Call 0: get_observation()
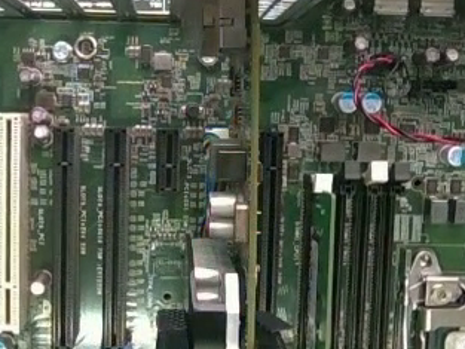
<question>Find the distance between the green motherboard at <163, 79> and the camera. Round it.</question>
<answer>23 cm</answer>
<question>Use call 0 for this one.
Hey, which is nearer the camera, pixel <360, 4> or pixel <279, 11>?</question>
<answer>pixel <279, 11></answer>
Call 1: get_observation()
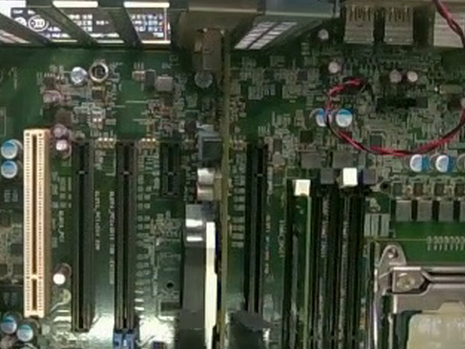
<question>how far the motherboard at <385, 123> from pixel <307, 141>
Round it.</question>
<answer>4 cm</answer>
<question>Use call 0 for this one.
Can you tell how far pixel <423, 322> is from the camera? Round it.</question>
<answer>25 cm</answer>
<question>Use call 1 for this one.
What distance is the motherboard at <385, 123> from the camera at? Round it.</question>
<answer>28 cm</answer>
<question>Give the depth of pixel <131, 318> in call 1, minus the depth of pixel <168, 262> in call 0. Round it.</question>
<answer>4 cm</answer>
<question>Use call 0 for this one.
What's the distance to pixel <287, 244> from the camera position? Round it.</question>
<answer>25 cm</answer>
